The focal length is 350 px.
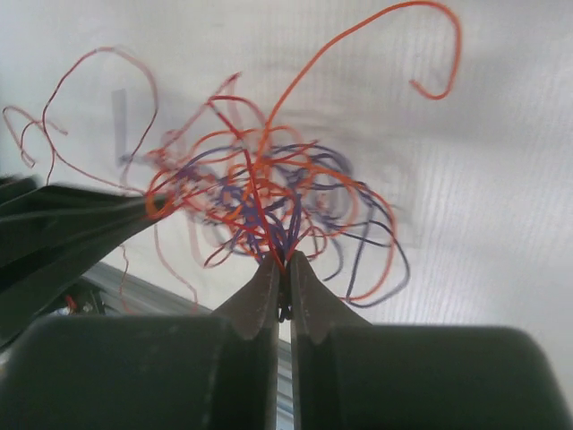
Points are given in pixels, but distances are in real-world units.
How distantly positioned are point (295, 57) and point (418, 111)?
0.08m

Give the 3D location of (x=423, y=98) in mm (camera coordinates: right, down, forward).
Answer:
(75, -66, 202)

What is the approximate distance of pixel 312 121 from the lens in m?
0.24

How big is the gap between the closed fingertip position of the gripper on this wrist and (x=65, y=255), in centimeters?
11.6

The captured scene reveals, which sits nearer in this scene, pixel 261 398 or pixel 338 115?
pixel 261 398

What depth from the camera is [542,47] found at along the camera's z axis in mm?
171

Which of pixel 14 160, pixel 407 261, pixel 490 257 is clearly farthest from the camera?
pixel 14 160

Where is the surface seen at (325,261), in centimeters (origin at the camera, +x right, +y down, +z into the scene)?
(2.7, 3.7, 28.1)

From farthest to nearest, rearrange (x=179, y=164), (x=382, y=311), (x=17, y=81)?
(x=17, y=81) → (x=179, y=164) → (x=382, y=311)

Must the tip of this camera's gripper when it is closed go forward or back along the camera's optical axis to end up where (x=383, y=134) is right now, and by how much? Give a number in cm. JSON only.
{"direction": "forward", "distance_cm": 7.0}

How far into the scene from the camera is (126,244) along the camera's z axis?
1.317ft

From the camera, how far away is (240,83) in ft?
0.82

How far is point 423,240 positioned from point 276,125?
129 millimetres

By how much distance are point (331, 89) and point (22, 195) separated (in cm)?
18.0

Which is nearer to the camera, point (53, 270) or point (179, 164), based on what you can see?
point (53, 270)

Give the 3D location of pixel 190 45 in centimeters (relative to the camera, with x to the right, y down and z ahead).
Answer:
(-7.5, -12.3, 25.6)

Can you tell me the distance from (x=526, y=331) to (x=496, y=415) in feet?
0.82

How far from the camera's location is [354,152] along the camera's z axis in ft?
0.76

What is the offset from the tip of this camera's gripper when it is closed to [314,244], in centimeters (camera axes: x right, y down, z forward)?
(1.9, 0.6, 12.8)

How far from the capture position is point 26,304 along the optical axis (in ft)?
0.52

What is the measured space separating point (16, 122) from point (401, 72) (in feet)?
1.42

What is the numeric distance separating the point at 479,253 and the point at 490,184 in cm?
4.7

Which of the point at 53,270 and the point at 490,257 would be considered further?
the point at 490,257

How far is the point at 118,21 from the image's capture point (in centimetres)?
27.7

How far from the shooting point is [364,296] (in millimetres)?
277

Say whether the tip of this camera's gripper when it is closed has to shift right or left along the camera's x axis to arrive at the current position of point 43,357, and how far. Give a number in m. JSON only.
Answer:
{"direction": "left", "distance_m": 0.022}

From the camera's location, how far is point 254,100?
0.25m
